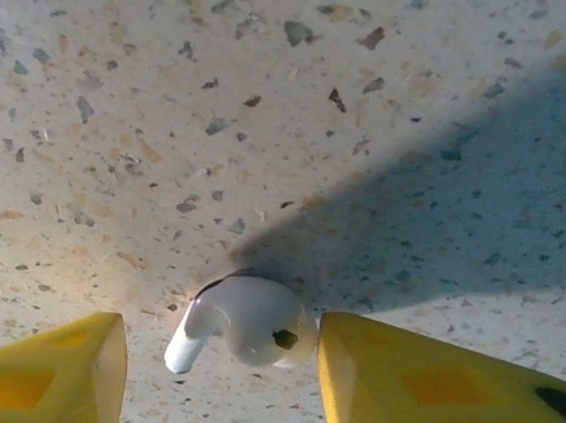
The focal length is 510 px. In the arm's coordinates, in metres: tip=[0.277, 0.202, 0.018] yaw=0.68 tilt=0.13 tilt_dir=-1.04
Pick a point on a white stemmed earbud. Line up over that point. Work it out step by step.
White stemmed earbud: pixel (266, 325)
Where the gripper would land: (221, 338)
Gap right in the picture ≈ 0.008 m
Gap up in the picture ≈ 0.008 m
Picture right, in the arm's axes = (cos(yaw), sin(yaw)) = (cos(0.68), sin(0.68)) = (0.778, 0.629)
Picture up, in the arm's axes = (-sin(yaw), cos(yaw)) = (-0.629, 0.778)
Move = gap right × picture right + gap up × picture up = 0.008 × (0.778, 0.629) + 0.008 × (-0.629, 0.778) = (0.001, 0.011) m
Goal = tip + move = (0.277, 0.202) + (0.001, 0.011) = (0.278, 0.213) m
Length of the move = √(0.001² + 0.011²) = 0.011 m
Lined up to begin with (within 0.02 m)? 0.011 < 0.02, so yes
